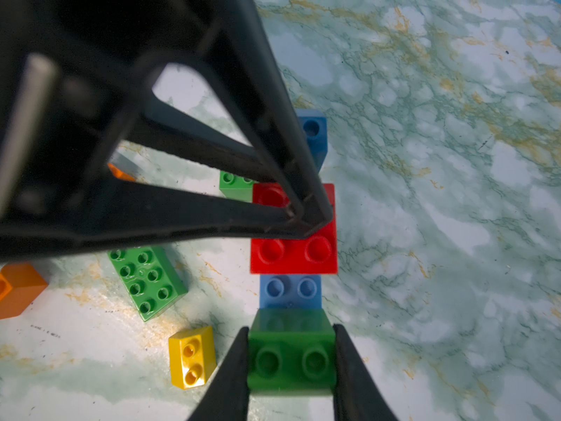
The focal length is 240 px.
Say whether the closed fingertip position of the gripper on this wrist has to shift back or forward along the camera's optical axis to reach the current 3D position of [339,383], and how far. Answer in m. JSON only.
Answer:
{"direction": "back", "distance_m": 0.018}

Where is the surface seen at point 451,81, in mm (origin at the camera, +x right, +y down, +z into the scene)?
(186, -131, 252)

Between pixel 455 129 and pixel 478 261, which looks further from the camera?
pixel 455 129

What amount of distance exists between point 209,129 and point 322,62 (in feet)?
0.728

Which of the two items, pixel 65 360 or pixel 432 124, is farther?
pixel 432 124

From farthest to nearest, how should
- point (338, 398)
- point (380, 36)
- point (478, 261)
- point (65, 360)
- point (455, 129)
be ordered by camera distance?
point (380, 36), point (455, 129), point (478, 261), point (65, 360), point (338, 398)

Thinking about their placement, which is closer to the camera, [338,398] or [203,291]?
[338,398]

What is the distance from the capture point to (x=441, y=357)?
0.199 m

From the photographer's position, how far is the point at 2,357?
192 millimetres

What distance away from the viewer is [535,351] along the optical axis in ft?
0.660

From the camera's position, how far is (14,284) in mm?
181

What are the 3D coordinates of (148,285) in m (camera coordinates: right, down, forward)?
(-0.104, 0.055, 0.187)

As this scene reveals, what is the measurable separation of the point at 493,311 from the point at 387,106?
8.00 inches

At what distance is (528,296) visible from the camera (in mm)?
210

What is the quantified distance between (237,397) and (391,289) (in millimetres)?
178

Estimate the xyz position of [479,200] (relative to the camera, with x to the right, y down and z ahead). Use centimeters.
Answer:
(19.3, -0.9, 22.7)

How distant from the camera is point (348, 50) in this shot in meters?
0.257

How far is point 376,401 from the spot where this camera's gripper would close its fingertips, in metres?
0.042

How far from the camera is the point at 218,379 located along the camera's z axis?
66 mm

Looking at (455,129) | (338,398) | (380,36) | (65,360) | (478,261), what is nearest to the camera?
(338,398)

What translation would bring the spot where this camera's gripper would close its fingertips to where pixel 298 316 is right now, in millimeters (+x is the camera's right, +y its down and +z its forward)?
(6, -8, 2)

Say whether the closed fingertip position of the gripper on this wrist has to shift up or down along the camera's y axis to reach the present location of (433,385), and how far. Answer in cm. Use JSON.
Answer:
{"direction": "down", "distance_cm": 8.5}

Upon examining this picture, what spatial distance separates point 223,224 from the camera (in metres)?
0.061

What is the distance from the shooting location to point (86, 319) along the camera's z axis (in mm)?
199

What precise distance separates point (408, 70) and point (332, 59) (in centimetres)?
8.3

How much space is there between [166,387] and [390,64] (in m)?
0.357

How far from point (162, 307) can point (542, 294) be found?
328 mm
